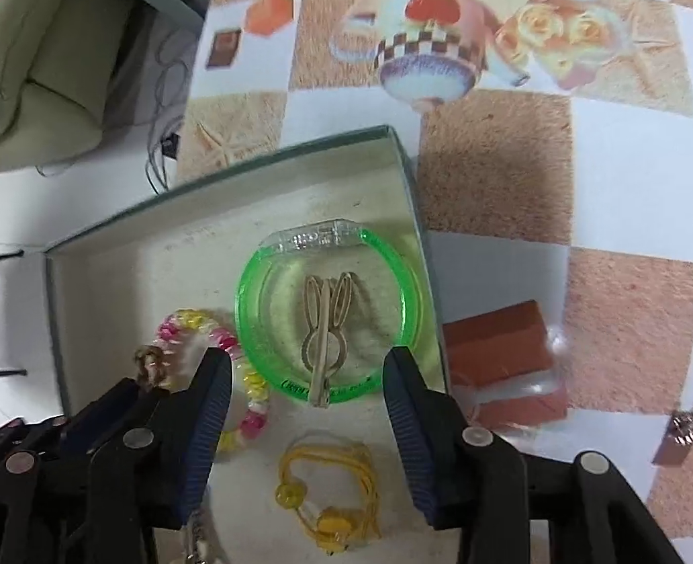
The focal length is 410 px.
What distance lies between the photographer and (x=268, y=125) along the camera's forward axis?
19.3 centimetres

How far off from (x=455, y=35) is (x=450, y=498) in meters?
0.18

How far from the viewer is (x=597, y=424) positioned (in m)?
0.14

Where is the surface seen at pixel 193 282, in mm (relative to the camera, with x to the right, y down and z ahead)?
(-78, 1, 202)

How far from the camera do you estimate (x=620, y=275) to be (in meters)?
0.14

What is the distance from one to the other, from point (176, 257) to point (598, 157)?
0.687 ft

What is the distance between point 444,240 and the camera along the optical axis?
0.17 m

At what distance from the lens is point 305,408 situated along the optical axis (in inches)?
7.13

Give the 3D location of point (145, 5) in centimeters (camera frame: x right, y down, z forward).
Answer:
(-61.0, -86.0, 96.3)

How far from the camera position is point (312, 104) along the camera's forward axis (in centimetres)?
18.6

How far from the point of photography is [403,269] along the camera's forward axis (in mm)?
157

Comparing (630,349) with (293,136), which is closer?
(630,349)

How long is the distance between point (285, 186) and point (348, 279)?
49 mm

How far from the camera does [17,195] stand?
3.933ft

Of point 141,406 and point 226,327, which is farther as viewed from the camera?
point 226,327

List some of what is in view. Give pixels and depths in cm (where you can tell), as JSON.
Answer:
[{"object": "checked tablecloth", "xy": [619, 173], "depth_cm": 14.2}, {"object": "small metal trinket", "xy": [689, 422]}]

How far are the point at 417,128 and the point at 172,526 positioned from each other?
168 millimetres

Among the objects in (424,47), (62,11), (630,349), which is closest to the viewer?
(630,349)
